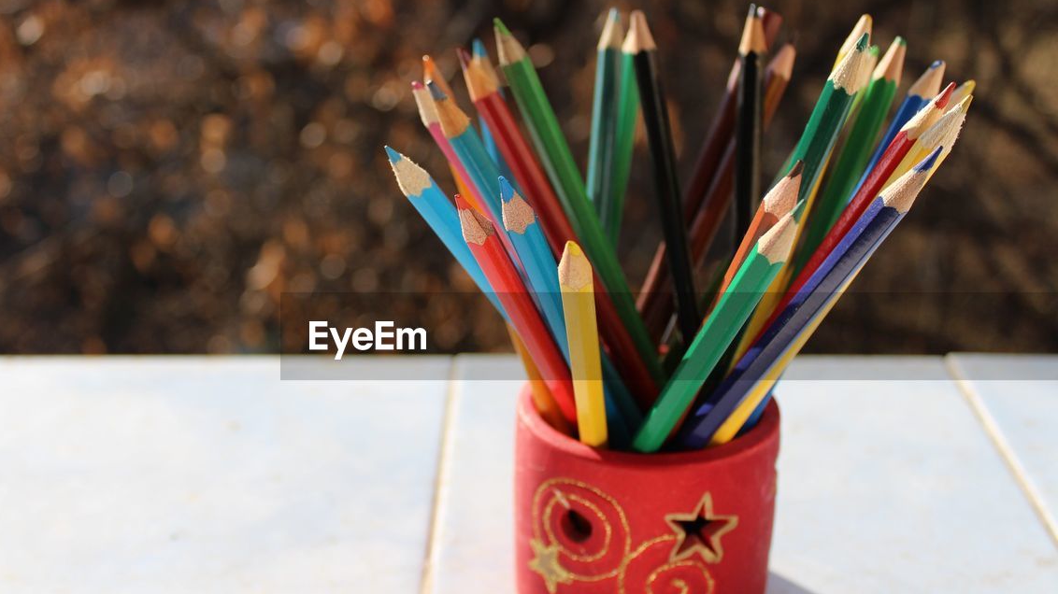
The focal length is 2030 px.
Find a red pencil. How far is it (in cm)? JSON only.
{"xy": [552, 218], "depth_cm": 58.6}
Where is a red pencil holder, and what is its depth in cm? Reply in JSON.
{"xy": [643, 539], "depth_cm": 58.3}
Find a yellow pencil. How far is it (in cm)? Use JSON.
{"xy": [583, 345], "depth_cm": 54.7}
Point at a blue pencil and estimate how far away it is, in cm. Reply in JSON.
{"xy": [809, 301], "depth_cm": 53.8}
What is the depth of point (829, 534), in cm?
66.6
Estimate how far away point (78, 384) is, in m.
0.78
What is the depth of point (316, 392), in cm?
76.8
